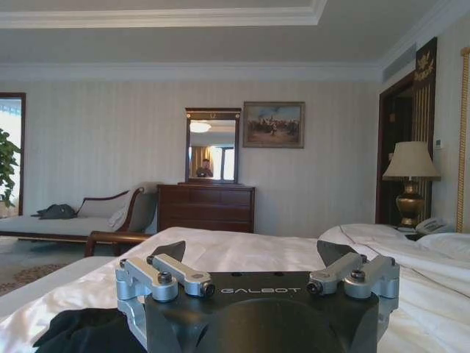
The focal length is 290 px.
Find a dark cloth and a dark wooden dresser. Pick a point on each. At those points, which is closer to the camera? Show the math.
Dark cloth: at (87, 330), depth ≈ 50.7 cm
Dark wooden dresser: at (213, 207), depth ≈ 322.0 cm
Compare the depths: 50.7 < 322.0
Closer to the camera: dark cloth
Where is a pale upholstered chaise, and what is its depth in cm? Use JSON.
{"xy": [128, 211], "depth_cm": 303.8}
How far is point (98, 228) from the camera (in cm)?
311.5
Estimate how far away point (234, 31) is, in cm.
285.1
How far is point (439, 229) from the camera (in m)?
1.936
